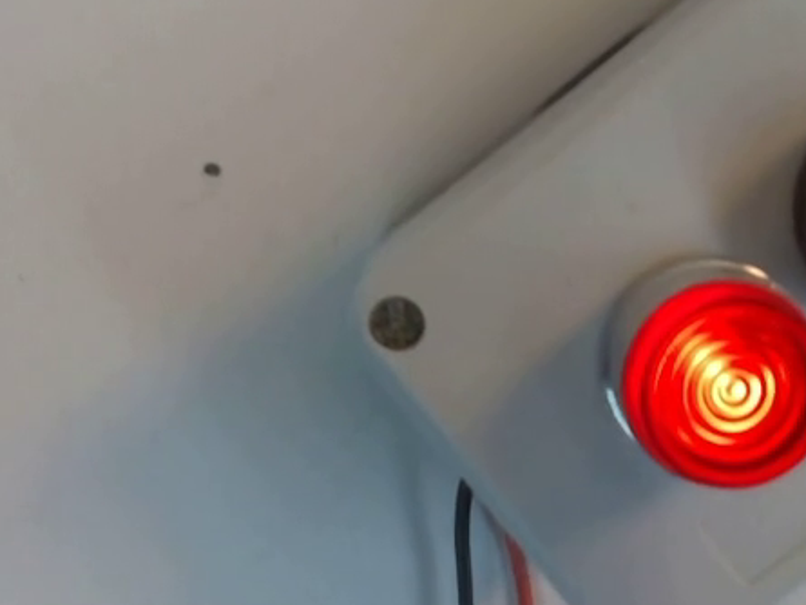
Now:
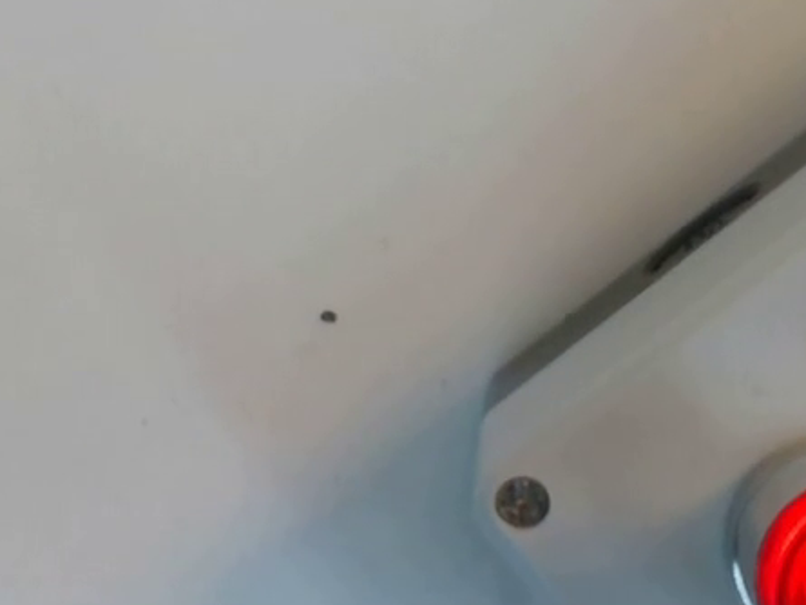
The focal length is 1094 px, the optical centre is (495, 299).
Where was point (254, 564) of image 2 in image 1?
[144, 428]
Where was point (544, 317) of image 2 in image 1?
[433, 173]
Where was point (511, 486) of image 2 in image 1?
[385, 307]
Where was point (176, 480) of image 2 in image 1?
[59, 345]
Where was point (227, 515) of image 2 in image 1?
[114, 379]
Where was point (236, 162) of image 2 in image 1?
[107, 11]
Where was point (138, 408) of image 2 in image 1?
[15, 271]
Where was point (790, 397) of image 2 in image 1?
[661, 215]
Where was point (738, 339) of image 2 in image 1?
[609, 158]
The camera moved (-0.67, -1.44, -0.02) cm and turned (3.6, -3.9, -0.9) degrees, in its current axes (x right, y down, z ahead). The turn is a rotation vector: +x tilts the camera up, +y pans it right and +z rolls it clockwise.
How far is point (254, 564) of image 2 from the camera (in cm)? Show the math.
Match in image 1: (144, 428)
Lens distortion: small
Without the rotation = (144, 428) rotated by (-3.6, 3.9, 0.9) degrees = (219, 490)
Parallax in y = 490 − 564 = -74 px
Pixels from centre = 490 − 299 = 191 px
Depth = (focal length × move down − pixels from centre × move ahead) ÷ parallax = (1094 × (-1.44) − 191 × (-0.02)) ÷ (-74) = (-1575.36 − (-3.82)) ÷ (-74) = -1571.54 ÷ (-74) = 21.2 cm
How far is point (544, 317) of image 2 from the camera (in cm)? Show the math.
Match in image 1: (433, 173)
Lens distortion: small
Without the rotation = (433, 173) rotated by (-3.6, 3.9, 0.9) degrees = (509, 242)
Parallax in y = 242 − 317 = -75 px
Pixels from centre = 242 − 299 = -57 px
Depth = (focal length × move down − pixels from centre × move ahead) ÷ parallax = (1094 × (-1.44) − (-57) × (-0.02)) ÷ (-75) = (-1575.36 − 1.14) ÷ (-75) = -1576.5 ÷ (-75) = 21.0 cm
